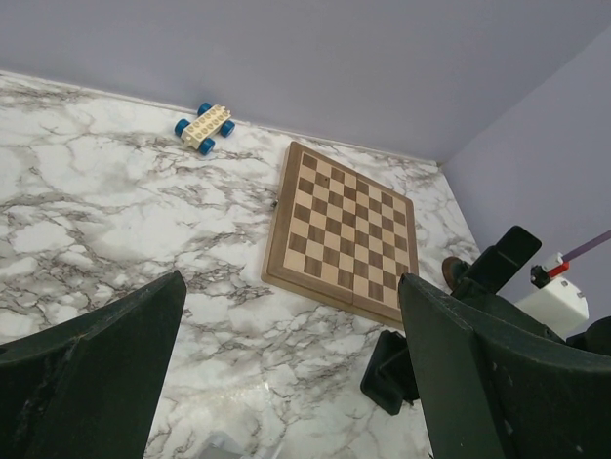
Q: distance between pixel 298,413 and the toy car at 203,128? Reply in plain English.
It's about 17.4 in.
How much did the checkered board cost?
The photo can't show what the checkered board cost, so I can't tell.
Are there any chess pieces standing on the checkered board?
No, the checkered board has no chess pieces on it.
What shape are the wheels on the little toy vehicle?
The toy vehicle's wheels are round.
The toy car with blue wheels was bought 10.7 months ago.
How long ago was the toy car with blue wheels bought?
The toy car with blue wheels was bought 10.7 months ago.
